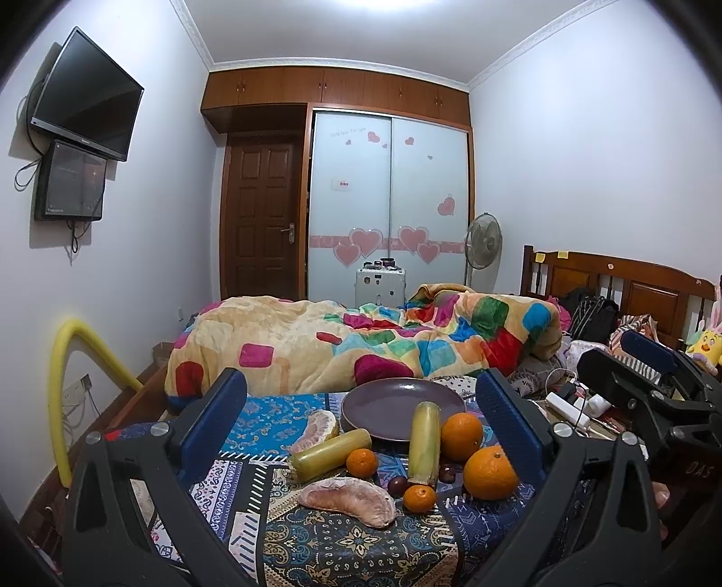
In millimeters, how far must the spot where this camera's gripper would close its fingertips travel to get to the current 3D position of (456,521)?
218

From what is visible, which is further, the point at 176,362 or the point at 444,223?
the point at 444,223

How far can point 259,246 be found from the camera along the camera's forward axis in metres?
2.648

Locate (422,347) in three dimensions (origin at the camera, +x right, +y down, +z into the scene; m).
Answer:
(0.176, 0.163, 0.785)

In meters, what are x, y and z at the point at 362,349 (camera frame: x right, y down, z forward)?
(0.002, 0.147, 0.683)

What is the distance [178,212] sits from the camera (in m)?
1.747

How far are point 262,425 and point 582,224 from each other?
67.35 inches

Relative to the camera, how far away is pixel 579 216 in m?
1.182

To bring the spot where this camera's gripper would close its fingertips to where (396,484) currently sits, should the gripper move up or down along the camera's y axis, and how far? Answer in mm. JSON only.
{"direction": "down", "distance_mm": 170}

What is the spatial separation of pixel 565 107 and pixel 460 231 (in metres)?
1.462

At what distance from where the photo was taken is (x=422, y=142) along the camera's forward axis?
2176mm

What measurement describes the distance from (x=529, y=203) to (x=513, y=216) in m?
0.204

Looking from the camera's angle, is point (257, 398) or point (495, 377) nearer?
point (495, 377)

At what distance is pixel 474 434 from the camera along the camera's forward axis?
0.279 metres

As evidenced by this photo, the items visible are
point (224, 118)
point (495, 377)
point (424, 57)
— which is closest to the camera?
point (495, 377)

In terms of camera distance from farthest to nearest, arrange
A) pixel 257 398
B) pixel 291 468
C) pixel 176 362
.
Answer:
pixel 176 362
pixel 257 398
pixel 291 468

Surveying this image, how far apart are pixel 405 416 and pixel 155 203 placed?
189.5cm

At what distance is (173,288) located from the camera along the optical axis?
1.739m

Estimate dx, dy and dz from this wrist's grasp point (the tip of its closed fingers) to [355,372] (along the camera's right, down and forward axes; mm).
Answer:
(-15, 158, 508)

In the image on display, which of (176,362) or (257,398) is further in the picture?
(176,362)

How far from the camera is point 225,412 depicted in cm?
8.9

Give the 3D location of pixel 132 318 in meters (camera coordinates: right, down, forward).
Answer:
(-1.309, 0.155, 1.175)

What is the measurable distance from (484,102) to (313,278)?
2.232 metres

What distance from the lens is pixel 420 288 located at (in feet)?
4.485

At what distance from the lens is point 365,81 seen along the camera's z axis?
1.969m

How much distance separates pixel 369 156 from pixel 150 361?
2263 millimetres

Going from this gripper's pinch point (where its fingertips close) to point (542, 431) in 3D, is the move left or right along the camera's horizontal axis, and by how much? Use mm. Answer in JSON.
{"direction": "right", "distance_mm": 57}
